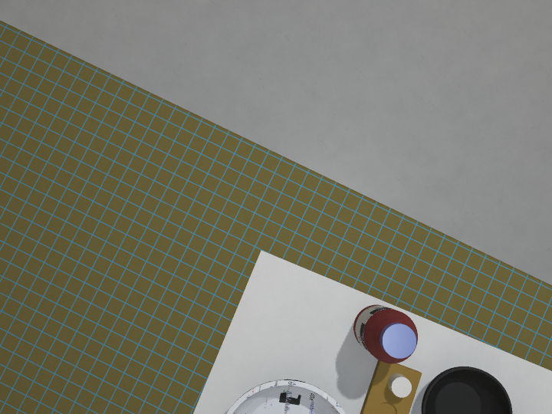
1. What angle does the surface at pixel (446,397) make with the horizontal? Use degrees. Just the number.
0
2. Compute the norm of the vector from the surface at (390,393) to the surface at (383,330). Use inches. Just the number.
4.8
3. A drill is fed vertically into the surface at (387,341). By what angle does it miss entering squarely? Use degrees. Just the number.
1
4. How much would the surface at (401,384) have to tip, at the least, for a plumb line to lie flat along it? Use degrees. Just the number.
90
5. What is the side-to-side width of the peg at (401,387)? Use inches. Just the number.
0.8
